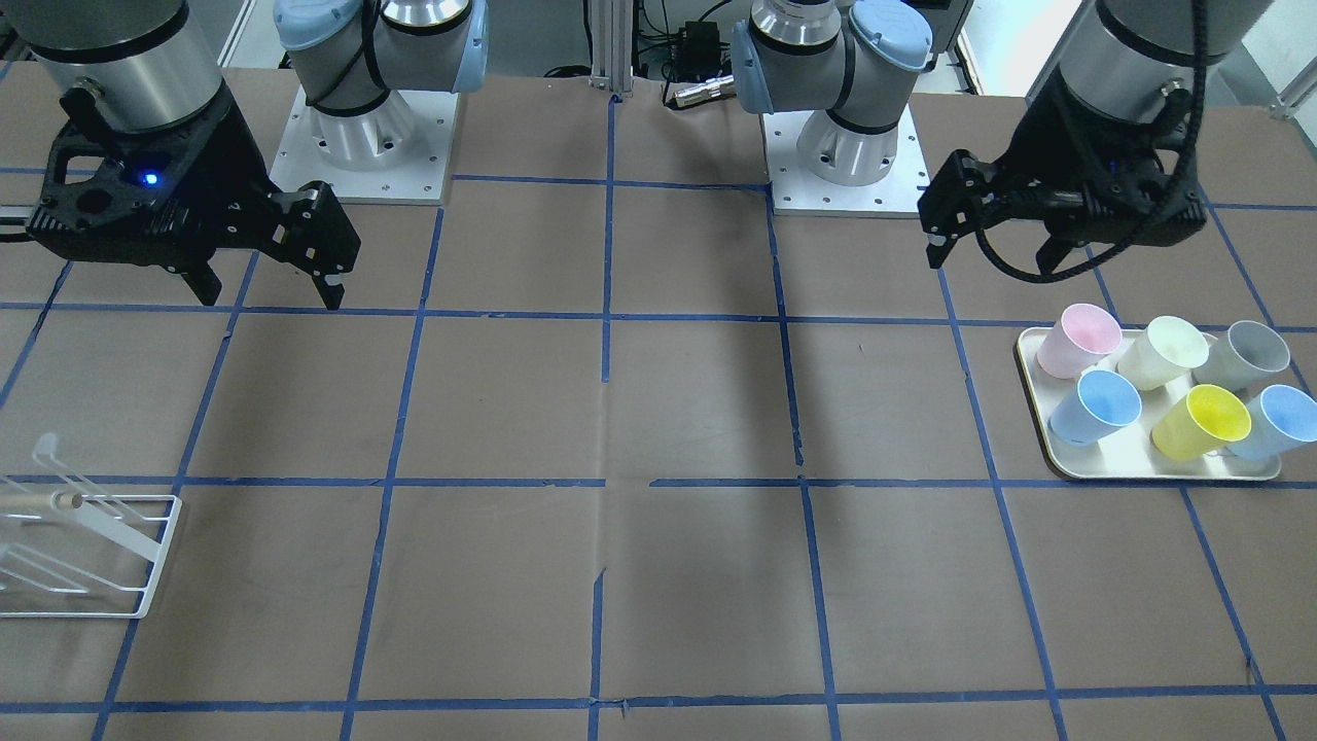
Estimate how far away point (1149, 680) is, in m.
0.77
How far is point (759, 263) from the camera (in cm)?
103.1
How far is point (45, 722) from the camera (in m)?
0.70
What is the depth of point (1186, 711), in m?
0.76
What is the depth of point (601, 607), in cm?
78.1
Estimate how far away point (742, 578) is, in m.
0.80
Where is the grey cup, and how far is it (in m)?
(1243, 357), 0.914 m
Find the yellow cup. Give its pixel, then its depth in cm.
(1208, 419), 88.5 cm
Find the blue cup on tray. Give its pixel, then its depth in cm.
(1286, 412), 88.3 cm
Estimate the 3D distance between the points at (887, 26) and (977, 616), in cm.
73.4
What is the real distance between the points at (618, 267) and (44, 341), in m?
0.74
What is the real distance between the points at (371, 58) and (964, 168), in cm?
76.8
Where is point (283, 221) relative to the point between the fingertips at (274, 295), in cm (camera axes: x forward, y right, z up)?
-7.6, 4.7, 3.9
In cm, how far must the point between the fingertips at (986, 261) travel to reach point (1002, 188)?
9.8
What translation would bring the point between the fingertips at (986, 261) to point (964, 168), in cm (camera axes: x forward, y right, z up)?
-9.4, -5.7, 4.8
